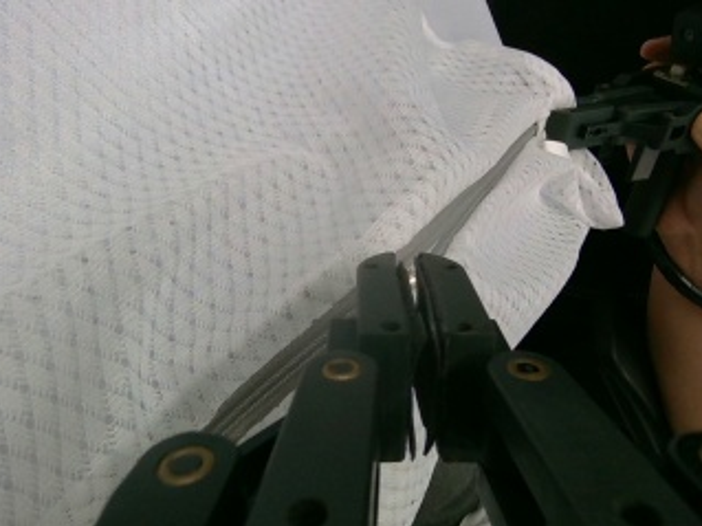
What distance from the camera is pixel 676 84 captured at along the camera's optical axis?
0.23 metres

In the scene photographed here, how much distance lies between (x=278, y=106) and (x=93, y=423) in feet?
0.42

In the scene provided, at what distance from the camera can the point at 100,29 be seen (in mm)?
155

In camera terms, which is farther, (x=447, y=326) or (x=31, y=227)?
(x=31, y=227)

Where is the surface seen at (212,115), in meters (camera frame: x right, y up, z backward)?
(-0.051, 0.054, -0.177)

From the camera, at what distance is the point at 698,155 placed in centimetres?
24.5

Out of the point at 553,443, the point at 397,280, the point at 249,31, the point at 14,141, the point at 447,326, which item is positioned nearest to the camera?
the point at 553,443

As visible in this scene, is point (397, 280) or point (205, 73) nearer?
point (397, 280)

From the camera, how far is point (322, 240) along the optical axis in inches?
6.11

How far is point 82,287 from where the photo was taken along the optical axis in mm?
123

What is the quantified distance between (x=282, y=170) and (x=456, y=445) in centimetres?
12.0

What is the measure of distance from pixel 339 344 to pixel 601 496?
0.160 ft

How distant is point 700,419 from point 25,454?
0.44 metres

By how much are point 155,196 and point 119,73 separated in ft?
0.15

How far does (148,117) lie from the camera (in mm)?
164

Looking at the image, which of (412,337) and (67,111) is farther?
(67,111)

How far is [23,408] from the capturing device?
0.10 metres

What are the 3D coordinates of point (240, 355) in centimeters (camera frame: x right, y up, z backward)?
(-3.0, -2.6, -13.3)

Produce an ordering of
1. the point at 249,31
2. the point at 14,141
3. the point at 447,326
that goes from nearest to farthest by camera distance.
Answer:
the point at 447,326
the point at 14,141
the point at 249,31

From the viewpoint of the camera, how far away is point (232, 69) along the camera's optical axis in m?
0.19

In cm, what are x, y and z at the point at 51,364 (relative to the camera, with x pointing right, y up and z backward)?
(-6.9, -2.3, -11.1)

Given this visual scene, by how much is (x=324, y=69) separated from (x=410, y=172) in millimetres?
68

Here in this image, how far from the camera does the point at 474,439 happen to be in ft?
0.26
